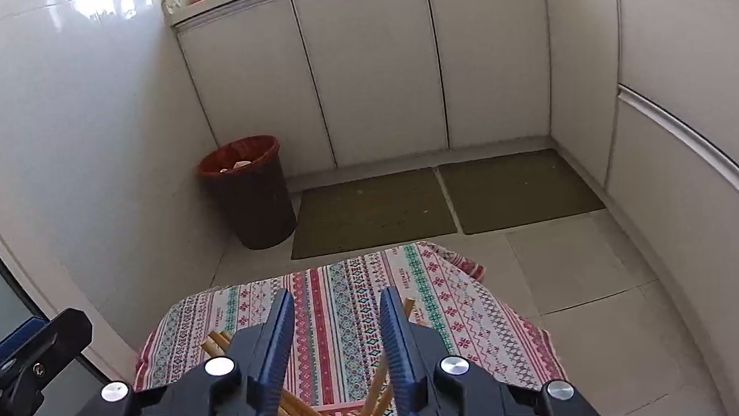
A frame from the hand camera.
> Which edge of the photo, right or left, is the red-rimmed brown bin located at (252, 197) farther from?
right
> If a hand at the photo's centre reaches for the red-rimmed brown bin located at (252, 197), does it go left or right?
left
